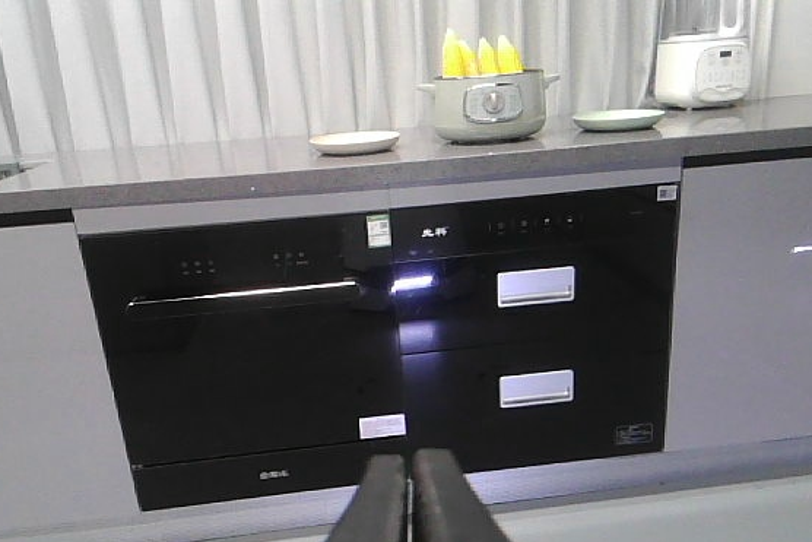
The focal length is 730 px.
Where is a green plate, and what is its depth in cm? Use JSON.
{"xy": [617, 119], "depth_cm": 164.6}
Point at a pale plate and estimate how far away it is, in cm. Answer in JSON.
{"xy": [354, 142], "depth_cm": 158.5}
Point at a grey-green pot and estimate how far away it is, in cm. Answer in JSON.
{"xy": [488, 107], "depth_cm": 145.5}
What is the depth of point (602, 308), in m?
1.54
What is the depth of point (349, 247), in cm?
148.2
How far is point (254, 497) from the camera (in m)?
1.68
